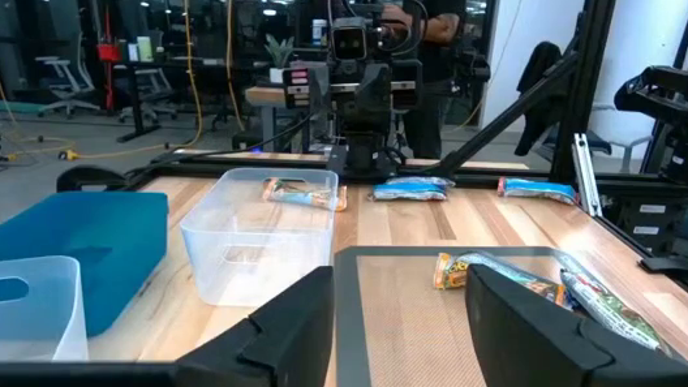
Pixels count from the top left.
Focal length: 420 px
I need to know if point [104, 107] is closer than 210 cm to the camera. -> No.
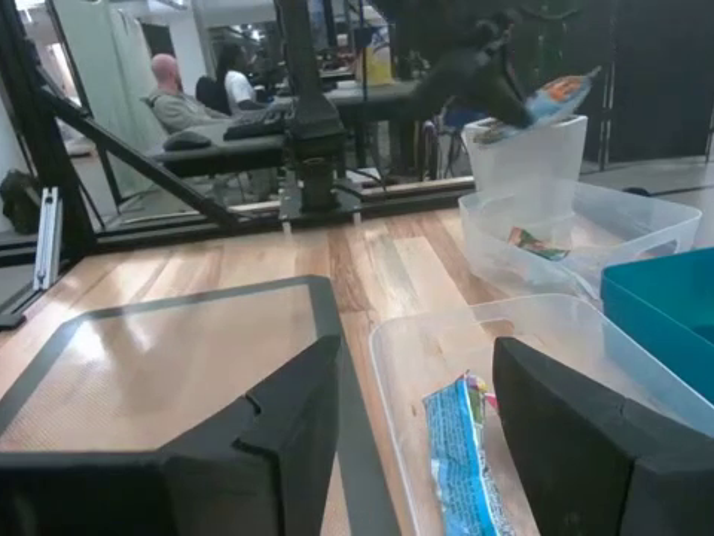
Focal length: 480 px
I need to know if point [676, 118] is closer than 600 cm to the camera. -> Yes.
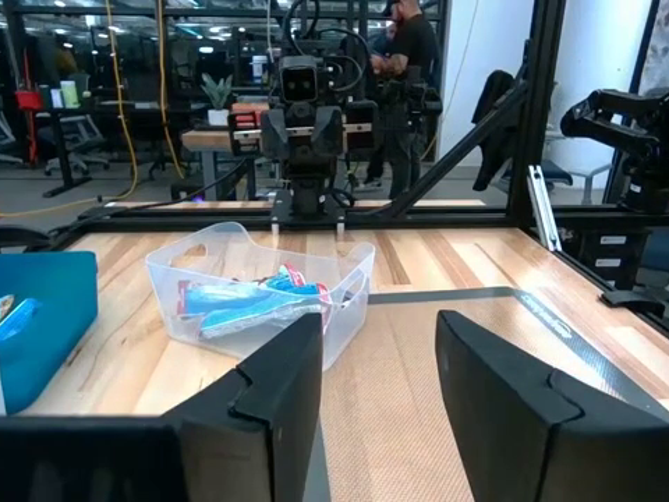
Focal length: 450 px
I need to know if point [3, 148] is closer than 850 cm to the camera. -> Yes.
